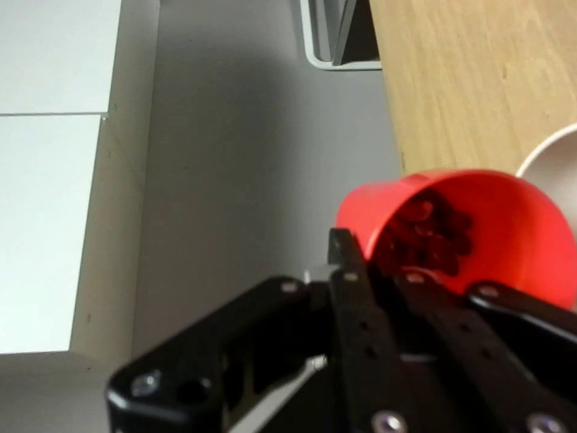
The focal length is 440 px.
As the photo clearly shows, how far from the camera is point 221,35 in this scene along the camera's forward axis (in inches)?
58.15

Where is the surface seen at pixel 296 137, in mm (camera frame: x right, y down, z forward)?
(22, -238, 1332)

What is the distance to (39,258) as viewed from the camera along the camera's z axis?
30.70 inches

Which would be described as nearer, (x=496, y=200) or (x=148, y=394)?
(x=148, y=394)

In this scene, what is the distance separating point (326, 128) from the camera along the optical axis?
1.349m

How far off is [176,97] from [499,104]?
3.771ft

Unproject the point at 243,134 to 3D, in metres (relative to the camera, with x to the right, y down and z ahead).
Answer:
(-0.136, -0.248, 1.328)

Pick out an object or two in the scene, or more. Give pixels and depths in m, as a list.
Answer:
- cup [529,234]: 0.174 m

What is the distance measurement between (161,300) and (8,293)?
1.366 feet

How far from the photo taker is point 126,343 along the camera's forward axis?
103.3 cm

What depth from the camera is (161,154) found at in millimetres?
1292

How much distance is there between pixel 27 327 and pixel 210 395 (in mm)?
789

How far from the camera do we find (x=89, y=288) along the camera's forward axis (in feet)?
2.701

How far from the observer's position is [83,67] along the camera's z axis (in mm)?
966

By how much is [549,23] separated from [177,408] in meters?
0.366

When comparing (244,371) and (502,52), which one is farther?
(502,52)

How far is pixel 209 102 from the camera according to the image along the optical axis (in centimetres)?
136.9

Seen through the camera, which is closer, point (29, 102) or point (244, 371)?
point (244, 371)
